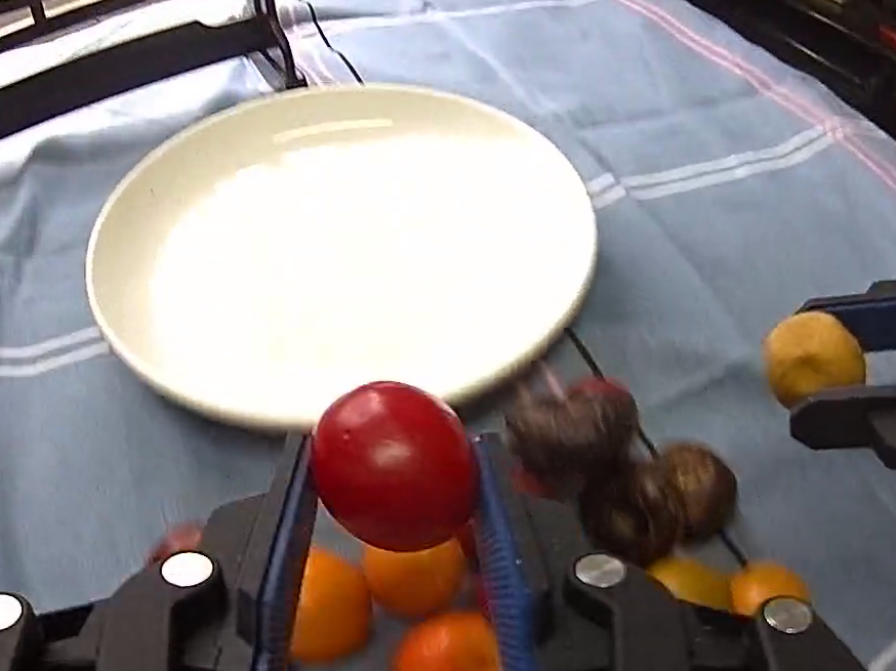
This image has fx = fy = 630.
Input: How much is the width of the red fruit at 391,453?
Output: 27 mm
Input: Which one is closer up, the red fruit at 391,453 or the white plate?
Output: the red fruit
